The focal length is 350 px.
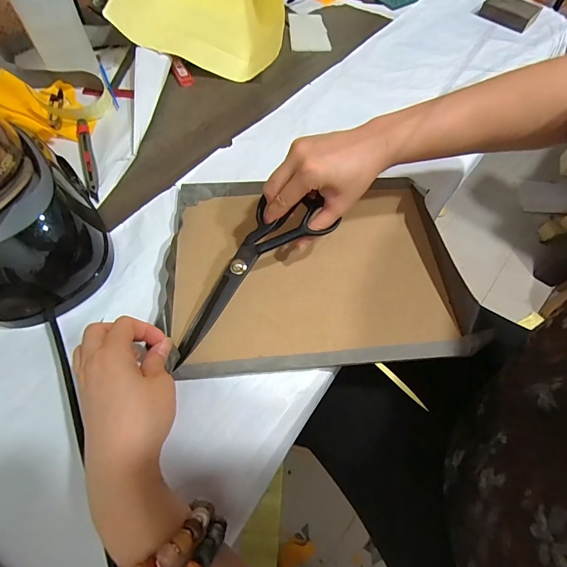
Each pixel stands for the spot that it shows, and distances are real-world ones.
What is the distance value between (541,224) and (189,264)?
1539 millimetres

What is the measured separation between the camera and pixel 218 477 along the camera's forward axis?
31.2cm

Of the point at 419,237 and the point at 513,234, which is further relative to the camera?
the point at 513,234

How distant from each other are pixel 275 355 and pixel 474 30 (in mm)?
776

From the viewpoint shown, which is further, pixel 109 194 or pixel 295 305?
pixel 109 194

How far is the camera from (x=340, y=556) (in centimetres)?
86.2

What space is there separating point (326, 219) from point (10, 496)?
1.233 feet

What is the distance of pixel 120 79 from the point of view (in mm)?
574

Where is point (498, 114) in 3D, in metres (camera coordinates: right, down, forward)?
(0.207, -0.162, 0.336)

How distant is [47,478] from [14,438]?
5.0 cm

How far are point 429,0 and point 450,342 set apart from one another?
74.6 centimetres

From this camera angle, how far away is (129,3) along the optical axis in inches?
20.37

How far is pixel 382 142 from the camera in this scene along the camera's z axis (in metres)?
0.342

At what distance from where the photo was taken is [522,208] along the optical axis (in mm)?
1412

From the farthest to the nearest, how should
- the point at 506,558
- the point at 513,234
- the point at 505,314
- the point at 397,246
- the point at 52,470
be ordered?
1. the point at 513,234
2. the point at 505,314
3. the point at 397,246
4. the point at 52,470
5. the point at 506,558

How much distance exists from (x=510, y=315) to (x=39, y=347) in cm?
133.5

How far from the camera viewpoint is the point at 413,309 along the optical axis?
380 millimetres

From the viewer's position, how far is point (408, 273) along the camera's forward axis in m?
0.402

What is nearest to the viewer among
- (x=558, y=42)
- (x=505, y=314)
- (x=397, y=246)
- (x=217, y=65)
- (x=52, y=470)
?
(x=52, y=470)

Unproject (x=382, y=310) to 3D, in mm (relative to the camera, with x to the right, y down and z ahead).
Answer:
(108, 29, 379)

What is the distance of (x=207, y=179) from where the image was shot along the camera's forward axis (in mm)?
470

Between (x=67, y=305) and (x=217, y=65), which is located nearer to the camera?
(x=67, y=305)

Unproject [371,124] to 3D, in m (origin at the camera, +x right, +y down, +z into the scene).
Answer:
(0.089, -0.161, 0.353)
